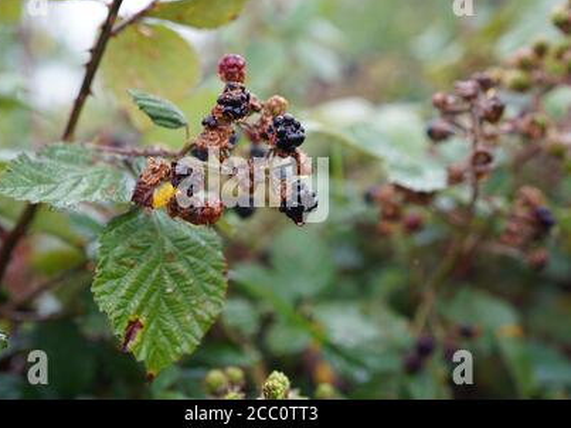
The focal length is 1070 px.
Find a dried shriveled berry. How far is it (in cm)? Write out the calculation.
Pixel: (197, 211)
Endpoints: (167, 210), (221, 213)
Span in pixels = √((221 − 167)² + (213 − 210)²) = 54 px
Actual span ≈ 2.0 cm
Distance from the camera = focal length × actual span ÷ span in pixels = 1070 × 2.0 ÷ 54 = 39.6 cm
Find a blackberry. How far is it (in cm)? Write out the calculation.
Pixel: (299, 203)
Endpoints: (292, 220), (306, 186)
Span in pixels = √((306 − 292)² + (220 − 186)²) = 37 px
Actual span ≈ 1.4 cm
Distance from the camera = focal length × actual span ÷ span in pixels = 1070 × 1.4 ÷ 37 = 40.5 cm
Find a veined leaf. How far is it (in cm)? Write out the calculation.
Pixel: (159, 285)
Endpoints: (150, 213), (169, 364)
Span in pixels = √((169 − 150)² + (364 − 213)²) = 152 px
Actual span ≈ 5.9 cm
Distance from the camera = focal length × actual span ÷ span in pixels = 1070 × 5.9 ÷ 152 = 41.5 cm
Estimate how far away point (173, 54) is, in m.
0.497
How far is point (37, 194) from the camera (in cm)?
40.5
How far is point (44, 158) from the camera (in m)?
0.426
